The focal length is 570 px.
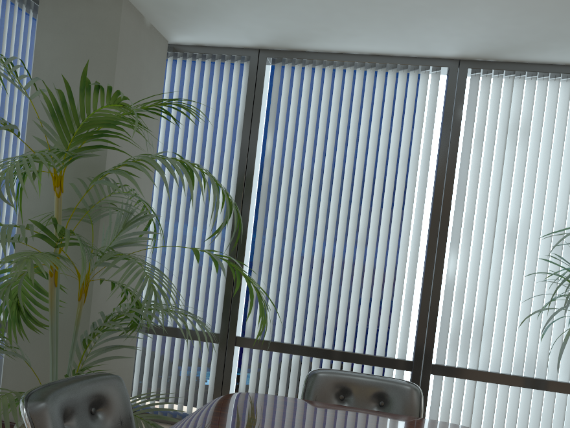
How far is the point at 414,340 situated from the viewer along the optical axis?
436cm

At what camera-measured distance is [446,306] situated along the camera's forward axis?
4.30 meters

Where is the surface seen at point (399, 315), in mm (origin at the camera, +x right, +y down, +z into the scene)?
(882, 776, 4323)

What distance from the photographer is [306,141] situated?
4.64 meters

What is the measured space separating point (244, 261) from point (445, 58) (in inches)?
84.1

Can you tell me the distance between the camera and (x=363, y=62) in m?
4.46

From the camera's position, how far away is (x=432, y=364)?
165 inches

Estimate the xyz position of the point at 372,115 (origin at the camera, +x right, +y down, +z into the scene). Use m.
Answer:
(0.68, -0.76, 4.54)

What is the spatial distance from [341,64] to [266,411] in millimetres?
2926

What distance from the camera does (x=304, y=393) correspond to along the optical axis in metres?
3.06

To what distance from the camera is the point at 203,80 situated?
15.8 ft

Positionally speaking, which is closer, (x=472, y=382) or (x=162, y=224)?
(x=472, y=382)

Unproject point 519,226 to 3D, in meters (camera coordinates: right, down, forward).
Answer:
(1.75, 0.10, 4.28)

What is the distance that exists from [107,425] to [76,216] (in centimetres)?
158

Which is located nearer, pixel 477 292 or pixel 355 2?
pixel 355 2

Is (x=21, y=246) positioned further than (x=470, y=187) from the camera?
No

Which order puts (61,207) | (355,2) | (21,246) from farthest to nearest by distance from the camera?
(21,246) > (355,2) > (61,207)

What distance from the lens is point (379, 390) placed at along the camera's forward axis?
9.96ft

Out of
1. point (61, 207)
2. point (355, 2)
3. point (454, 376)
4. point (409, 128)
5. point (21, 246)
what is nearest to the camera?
point (61, 207)

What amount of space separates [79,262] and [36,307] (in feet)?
1.44

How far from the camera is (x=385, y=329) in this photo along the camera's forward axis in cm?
435

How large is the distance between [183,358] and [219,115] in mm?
2014

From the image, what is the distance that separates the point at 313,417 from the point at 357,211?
2188 mm
